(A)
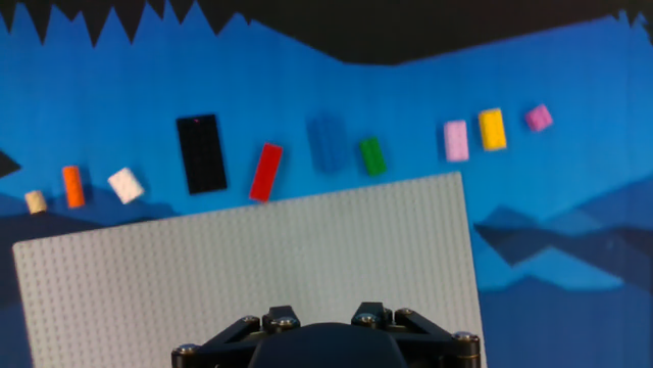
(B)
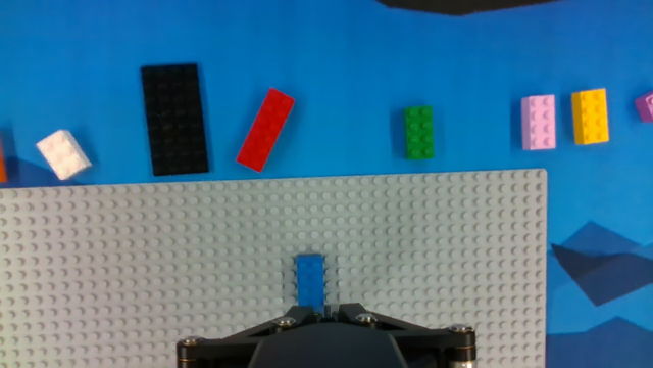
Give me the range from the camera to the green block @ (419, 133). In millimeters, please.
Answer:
277
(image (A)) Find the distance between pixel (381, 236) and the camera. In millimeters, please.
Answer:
408
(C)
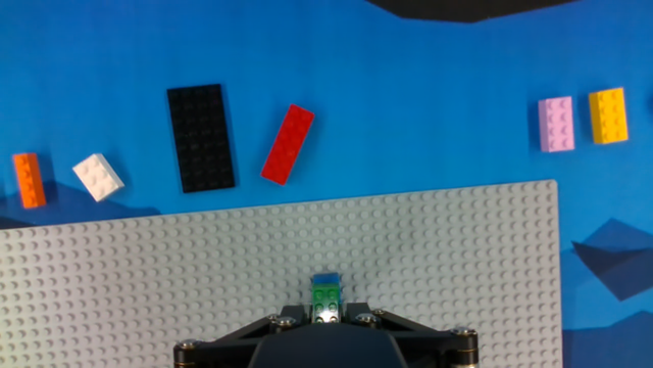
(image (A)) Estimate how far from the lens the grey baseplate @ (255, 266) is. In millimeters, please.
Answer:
399
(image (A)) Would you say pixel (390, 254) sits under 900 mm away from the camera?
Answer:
yes
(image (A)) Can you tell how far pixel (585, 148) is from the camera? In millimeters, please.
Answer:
423
